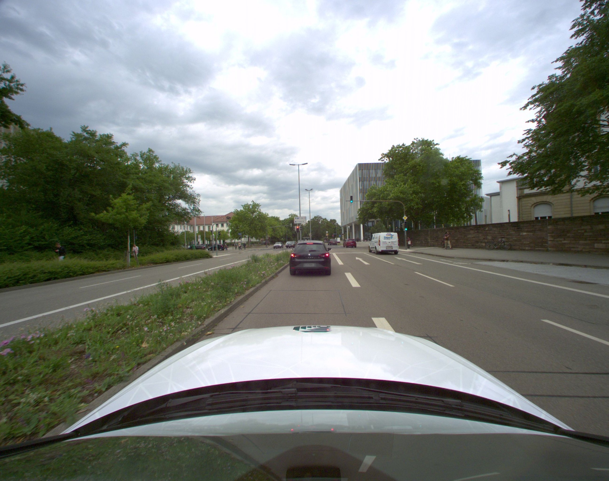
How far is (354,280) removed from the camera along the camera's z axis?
8.20 metres

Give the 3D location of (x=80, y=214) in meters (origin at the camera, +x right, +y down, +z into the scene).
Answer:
(-18.34, -1.93, 18.26)

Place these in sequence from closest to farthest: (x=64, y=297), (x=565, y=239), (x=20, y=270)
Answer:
1. (x=64, y=297)
2. (x=20, y=270)
3. (x=565, y=239)

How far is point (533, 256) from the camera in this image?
13.6m

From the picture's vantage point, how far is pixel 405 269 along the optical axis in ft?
35.8

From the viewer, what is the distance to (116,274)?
13.0 m

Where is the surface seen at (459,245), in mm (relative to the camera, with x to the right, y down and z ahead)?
(15678, 604, 23753)

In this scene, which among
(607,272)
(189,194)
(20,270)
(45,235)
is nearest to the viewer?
(607,272)

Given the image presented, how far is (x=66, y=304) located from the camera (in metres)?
6.20

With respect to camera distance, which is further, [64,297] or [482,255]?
[482,255]

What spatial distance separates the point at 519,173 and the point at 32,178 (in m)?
35.9

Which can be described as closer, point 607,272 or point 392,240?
point 607,272

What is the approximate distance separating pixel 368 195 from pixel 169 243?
93.7 feet

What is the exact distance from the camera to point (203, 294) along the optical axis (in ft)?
18.2

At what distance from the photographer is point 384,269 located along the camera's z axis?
11046mm

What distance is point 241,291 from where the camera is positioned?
6.00m

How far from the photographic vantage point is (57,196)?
61.6 ft

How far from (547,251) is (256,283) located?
64.5ft

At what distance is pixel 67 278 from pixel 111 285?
182 inches

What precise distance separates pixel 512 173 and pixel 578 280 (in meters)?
9.28

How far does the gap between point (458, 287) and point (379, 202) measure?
86.6 ft

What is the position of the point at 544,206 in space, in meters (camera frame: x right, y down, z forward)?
(29.23, -4.04, 28.31)

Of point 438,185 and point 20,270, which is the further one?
point 438,185
